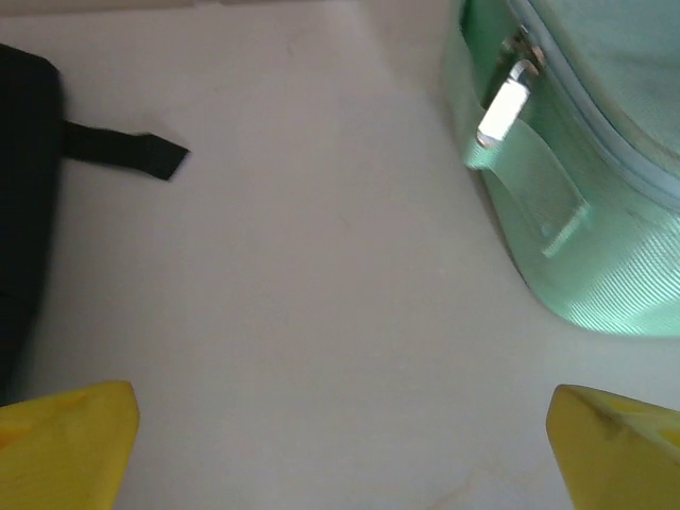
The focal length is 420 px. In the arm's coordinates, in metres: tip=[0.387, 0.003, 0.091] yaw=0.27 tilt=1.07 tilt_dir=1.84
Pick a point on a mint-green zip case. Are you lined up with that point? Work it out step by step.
Mint-green zip case: at (574, 181)
Spot straight below the gripper: (341, 460)
Gap right in the image ≈ 0.085 m
Gap up in the image ≈ 0.083 m
Image right, in the arm's axes = (cos(yaw), sin(yaw)) = (cos(0.27), sin(0.27)) = (0.964, 0.267)
Image up, in the arm's axes = (-sin(yaw), cos(yaw)) = (-0.267, 0.964)
Move = gap right × image right + gap up × image up = 0.085 × (0.964, 0.267) + 0.083 × (-0.267, 0.964) = (0.060, 0.103) m
Target = tip + move = (0.387, 0.003) + (0.060, 0.103) = (0.447, 0.106) m
Length of the move = √(0.060² + 0.103²) = 0.119 m
Lined up (within 0.02 m)? 0.119 ≥ 0.02, so no
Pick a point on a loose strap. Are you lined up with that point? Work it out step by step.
Loose strap: at (122, 149)
Spot straight below the gripper: (341, 460)
Gap right in the image ≈ -0.131 m
Gap up in the image ≈ 0.165 m
Image right, in the arm's axes = (cos(yaw), sin(yaw)) = (cos(0.27), sin(0.27)) = (0.964, 0.267)
Image up, in the arm's axes = (-sin(yaw), cos(yaw)) = (-0.267, 0.964)
Move = gap right × image right + gap up × image up = -0.131 × (0.964, 0.267) + 0.165 × (-0.267, 0.964) = (-0.170, 0.124) m
Target = tip + move = (0.387, 0.003) + (-0.170, 0.124) = (0.217, 0.127) m
Length of the move = √((-0.170)² + 0.124²) = 0.210 m
Lined up (within 0.02 m)? 0.210 ≥ 0.02, so no
